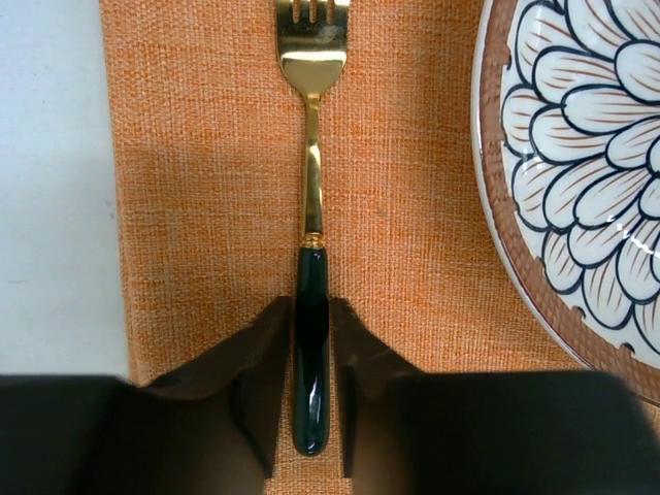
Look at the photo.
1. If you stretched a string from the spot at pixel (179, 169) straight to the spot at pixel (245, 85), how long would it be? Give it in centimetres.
~3.5 centimetres.
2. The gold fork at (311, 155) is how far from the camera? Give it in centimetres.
~13.7 centimetres.
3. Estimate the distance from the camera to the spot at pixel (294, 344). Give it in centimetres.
~14.9 centimetres.
